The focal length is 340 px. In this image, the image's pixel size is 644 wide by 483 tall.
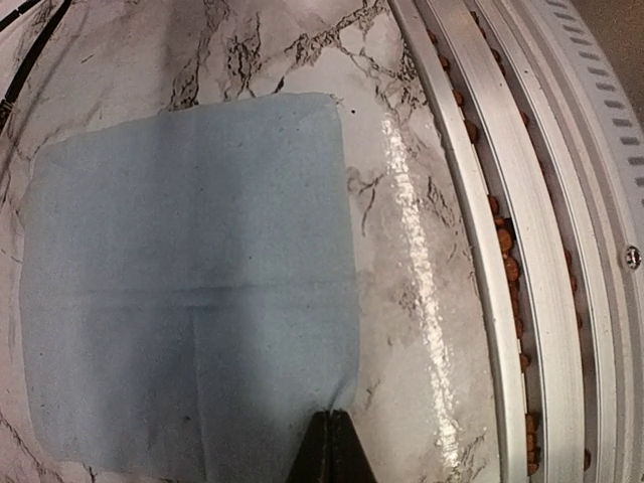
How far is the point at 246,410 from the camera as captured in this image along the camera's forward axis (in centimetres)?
9.6

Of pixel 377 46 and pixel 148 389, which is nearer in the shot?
pixel 148 389

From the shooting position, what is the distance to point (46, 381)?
0.316 feet

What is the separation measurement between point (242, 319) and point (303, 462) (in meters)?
0.05

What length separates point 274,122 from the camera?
0.11 metres

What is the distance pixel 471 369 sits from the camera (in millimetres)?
99

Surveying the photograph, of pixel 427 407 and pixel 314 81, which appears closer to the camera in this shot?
pixel 427 407

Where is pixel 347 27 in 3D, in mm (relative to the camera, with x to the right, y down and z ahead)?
(8, -94, 124)

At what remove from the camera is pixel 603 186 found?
11.4 cm

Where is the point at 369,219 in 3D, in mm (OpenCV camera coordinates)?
(13, -9, 108)

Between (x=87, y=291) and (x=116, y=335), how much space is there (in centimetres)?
2.1

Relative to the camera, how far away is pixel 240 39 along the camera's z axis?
0.12 m

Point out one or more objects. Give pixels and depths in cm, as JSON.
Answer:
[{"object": "metal rail", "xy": [523, 252], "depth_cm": 11.0}]

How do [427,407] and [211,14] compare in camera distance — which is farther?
[211,14]

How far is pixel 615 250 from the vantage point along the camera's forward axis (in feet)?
0.35

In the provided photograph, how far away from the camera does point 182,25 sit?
0.411 ft

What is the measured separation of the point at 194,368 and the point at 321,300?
0.153 ft

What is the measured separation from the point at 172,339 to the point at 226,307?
0.072ft
